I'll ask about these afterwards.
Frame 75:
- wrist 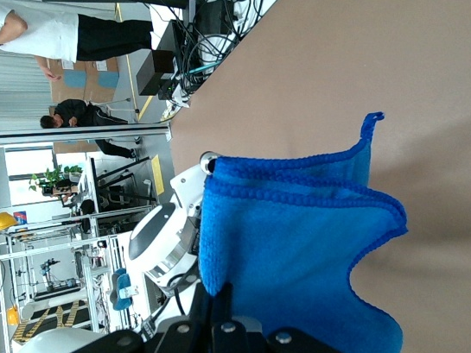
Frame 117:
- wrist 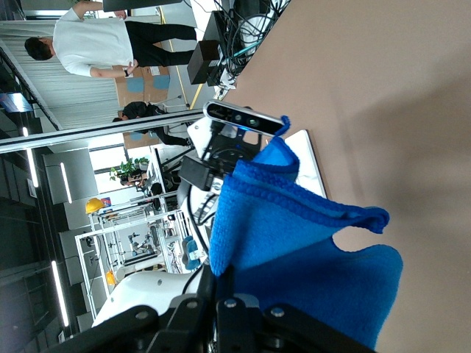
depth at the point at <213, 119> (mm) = 351
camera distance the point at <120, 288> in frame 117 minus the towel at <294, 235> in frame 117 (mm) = 169
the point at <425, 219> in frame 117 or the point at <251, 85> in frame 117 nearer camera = point at <425, 219> in frame 117
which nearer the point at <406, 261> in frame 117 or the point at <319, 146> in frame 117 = point at <406, 261> in frame 117
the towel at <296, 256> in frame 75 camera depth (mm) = 154
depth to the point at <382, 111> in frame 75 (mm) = 523
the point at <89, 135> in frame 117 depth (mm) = 1165
